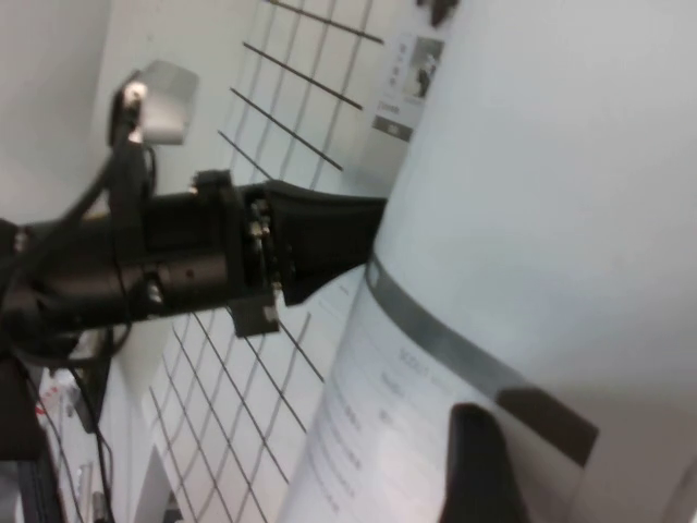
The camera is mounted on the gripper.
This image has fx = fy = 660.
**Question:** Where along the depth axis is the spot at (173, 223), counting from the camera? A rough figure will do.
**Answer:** About 31 cm.

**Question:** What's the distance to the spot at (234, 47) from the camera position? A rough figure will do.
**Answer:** Estimated at 59 cm.

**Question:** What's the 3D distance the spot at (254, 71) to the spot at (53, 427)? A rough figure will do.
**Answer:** Estimated: 74 cm.

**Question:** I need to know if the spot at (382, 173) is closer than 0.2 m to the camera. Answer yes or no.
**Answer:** No.

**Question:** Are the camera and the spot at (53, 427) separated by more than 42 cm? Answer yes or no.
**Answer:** Yes.

